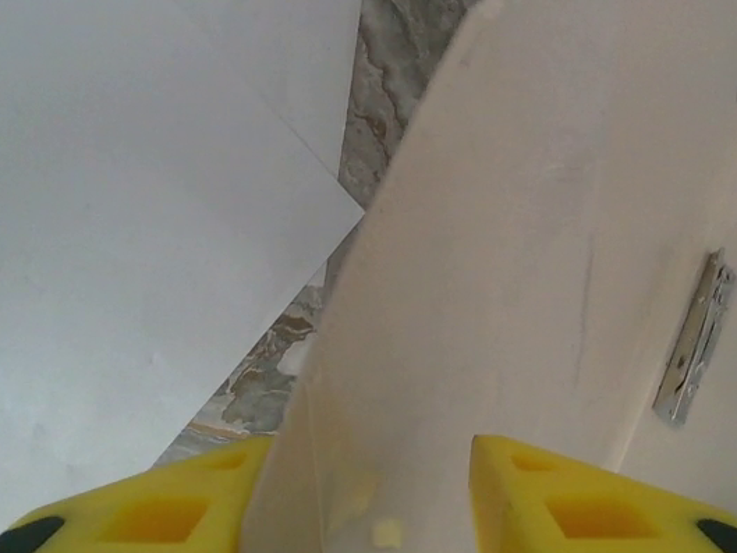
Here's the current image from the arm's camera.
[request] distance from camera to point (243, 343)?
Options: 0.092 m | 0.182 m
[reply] 0.182 m
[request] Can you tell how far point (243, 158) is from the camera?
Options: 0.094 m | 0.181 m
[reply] 0.181 m
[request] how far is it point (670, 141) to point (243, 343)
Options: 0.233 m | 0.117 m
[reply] 0.233 m
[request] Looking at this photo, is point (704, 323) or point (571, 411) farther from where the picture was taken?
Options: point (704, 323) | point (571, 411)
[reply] point (704, 323)
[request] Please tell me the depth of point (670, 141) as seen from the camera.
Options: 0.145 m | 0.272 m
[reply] 0.272 m
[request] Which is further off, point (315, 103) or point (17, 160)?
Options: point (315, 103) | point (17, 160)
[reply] point (315, 103)
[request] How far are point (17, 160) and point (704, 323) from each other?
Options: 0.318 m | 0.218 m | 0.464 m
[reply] 0.318 m
